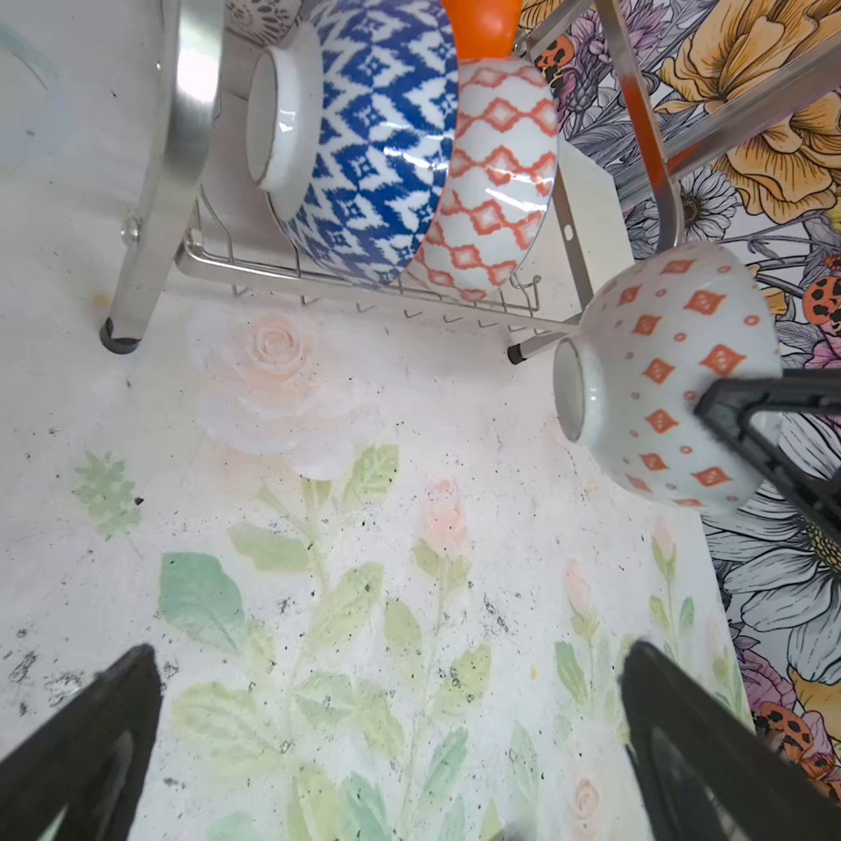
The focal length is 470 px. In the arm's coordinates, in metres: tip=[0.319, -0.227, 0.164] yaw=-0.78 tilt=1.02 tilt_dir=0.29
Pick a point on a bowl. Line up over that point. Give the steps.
Bowl: at (663, 380)
Going straight down, the gripper lands at: (171, 641)
Gap right in the image ≈ 0.118 m
Gap up in the image ≈ 0.087 m
Image right, in the arm's axes = (cos(yaw), sin(yaw)) = (cos(-0.78), sin(-0.78)) = (0.711, -0.703)
Image up, in the arm's axes = (-sin(yaw), cos(yaw)) = (0.703, 0.711)
Move = gap right * image right + gap up * image up = 0.118 * (0.711, -0.703) + 0.087 * (0.703, 0.711) = (0.145, -0.021) m
Goal = tip + move = (0.319, -0.227) + (0.145, -0.021) = (0.464, -0.248) m
Length of the move = sqrt(0.145^2 + (-0.021)^2) = 0.147 m
Lined up to begin with (within 0.02 m)? 0.147 >= 0.02, so no
